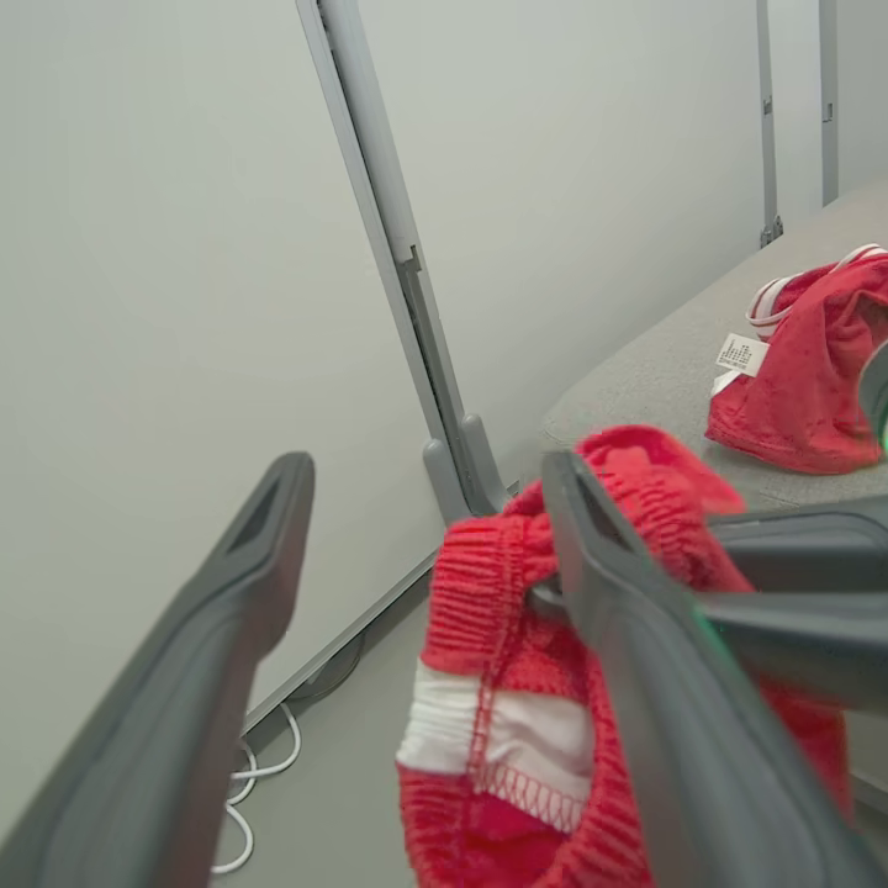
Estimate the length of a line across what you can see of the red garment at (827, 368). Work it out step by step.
Physical size ~ 15.8 cm
Endpoints: (786, 468), (879, 248)
Size in the image = sqrt((879 - 786)**2 + (468 - 248)**2) = 239 px
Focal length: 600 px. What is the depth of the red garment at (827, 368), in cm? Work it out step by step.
Depth = focal length * physical size / size in the image = 600 * 15.8 / 239 = 39.7 cm
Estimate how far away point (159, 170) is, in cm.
56.1
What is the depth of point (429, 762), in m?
0.111
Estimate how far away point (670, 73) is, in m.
1.074
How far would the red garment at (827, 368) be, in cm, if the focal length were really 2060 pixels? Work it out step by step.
Depth = focal length * physical size / size in the image = 2060 * 15.8 / 239 = 136.2 cm
